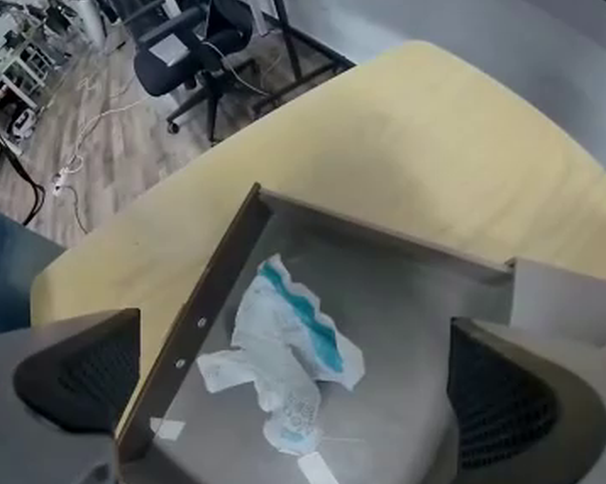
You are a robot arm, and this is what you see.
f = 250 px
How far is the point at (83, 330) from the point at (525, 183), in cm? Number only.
30.6
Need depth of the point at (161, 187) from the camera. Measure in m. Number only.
0.247
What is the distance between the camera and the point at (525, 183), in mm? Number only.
183
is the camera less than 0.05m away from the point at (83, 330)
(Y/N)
N
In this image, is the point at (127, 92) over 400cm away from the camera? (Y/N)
N
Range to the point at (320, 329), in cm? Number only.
14.1
